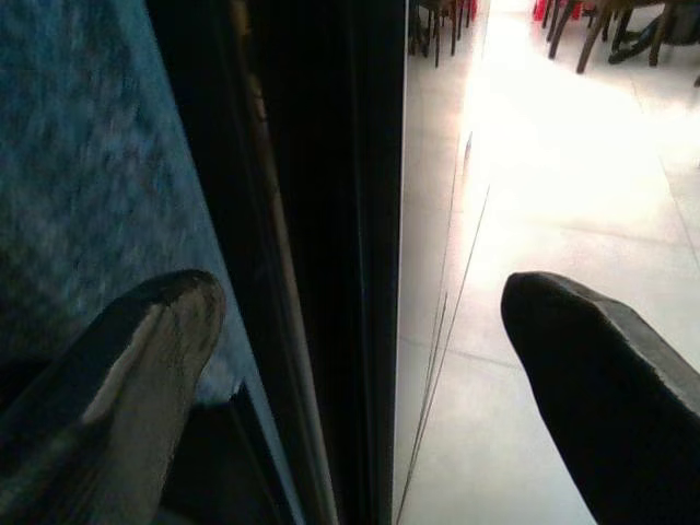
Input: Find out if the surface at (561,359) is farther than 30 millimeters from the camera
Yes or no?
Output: yes
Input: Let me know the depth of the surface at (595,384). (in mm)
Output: approximately 71 millimeters
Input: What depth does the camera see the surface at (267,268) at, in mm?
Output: approximately 139 millimeters
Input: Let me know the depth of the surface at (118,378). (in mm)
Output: approximately 58 millimeters
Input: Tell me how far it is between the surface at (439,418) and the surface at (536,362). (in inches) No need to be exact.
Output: approximately 32 inches
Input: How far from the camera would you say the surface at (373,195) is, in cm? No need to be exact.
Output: approximately 14 centimeters
